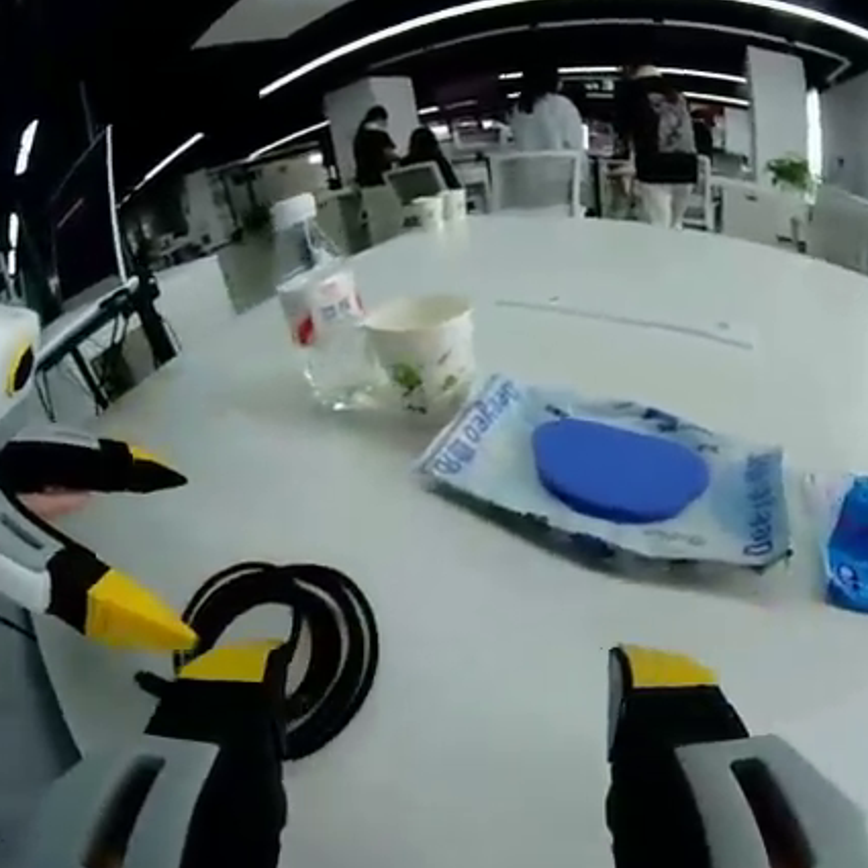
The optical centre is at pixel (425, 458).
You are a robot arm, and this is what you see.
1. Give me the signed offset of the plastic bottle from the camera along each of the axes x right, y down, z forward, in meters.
(-0.094, -0.137, 0.278)
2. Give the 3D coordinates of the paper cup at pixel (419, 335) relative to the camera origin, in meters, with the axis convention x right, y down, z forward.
(-0.014, -0.077, 0.258)
